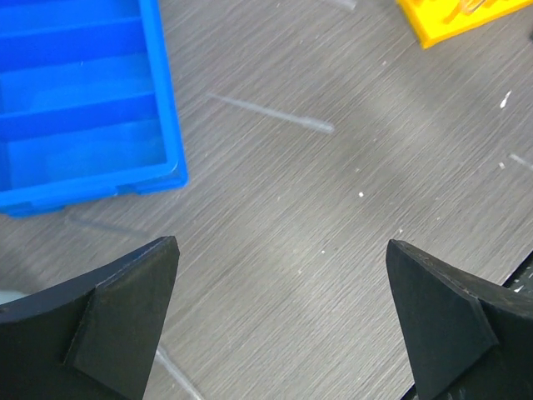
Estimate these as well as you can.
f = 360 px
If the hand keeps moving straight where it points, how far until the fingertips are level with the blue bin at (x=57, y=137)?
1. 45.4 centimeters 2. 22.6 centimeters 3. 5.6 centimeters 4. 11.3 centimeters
2. 22.6 centimeters
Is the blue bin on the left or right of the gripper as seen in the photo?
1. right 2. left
2. left
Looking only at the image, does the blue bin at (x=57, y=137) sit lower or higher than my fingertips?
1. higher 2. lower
1. higher
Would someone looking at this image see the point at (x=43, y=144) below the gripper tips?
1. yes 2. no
2. no
